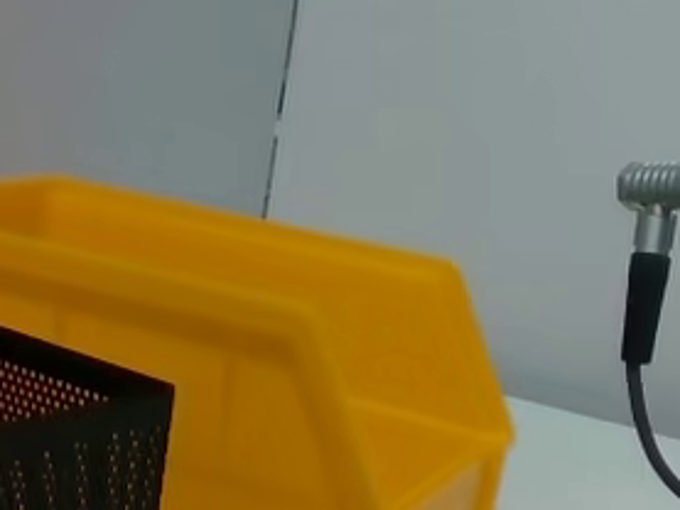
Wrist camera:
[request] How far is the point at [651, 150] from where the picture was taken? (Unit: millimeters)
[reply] Approximately 900 millimeters.
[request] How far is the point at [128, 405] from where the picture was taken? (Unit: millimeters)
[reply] Approximately 359 millimeters.
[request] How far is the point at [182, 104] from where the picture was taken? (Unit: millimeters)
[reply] Approximately 831 millimeters.
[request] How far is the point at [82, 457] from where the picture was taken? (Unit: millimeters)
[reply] Approximately 347 millimeters.
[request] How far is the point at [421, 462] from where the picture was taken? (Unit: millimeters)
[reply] Approximately 559 millimeters.
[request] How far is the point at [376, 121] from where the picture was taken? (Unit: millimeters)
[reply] Approximately 934 millimeters.
